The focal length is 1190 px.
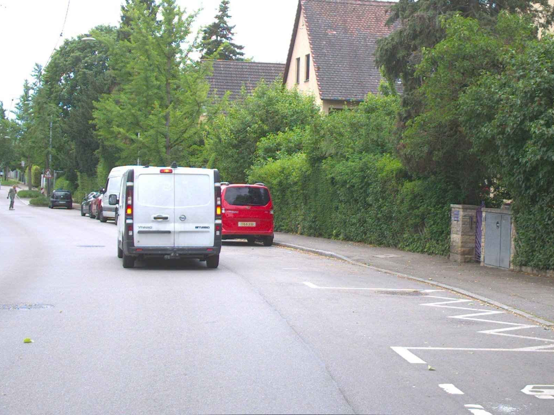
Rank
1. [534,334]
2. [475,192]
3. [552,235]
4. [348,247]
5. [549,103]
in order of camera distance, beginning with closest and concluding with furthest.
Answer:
1. [534,334]
2. [549,103]
3. [552,235]
4. [475,192]
5. [348,247]

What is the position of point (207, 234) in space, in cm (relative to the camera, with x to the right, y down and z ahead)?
(-126, 49, 2174)

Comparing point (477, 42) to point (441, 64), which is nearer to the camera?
point (477, 42)

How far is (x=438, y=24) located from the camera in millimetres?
24830

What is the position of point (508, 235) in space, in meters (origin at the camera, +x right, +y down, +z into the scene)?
(4.50, 0.54, 23.06)

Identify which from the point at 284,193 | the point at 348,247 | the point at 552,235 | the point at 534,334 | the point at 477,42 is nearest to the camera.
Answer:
the point at 534,334

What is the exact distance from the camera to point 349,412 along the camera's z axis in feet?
27.9

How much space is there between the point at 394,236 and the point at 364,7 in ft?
108

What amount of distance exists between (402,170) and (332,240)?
600 centimetres

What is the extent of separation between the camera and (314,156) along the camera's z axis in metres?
37.4

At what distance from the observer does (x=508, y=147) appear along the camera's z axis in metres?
21.8

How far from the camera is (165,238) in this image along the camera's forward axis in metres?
21.5

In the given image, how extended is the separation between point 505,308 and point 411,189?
12000 millimetres

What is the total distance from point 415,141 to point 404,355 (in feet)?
51.2

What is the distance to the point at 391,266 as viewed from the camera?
2484 cm

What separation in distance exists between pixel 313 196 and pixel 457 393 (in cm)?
2804

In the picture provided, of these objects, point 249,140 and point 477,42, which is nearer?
point 477,42

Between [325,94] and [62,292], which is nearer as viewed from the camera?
[62,292]

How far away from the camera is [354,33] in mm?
59419

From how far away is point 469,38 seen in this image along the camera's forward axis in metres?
22.7

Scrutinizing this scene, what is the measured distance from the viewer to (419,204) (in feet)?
90.4

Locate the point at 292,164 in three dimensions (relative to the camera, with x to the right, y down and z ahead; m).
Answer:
(0.50, -1.42, 39.29)

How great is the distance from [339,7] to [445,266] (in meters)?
38.1
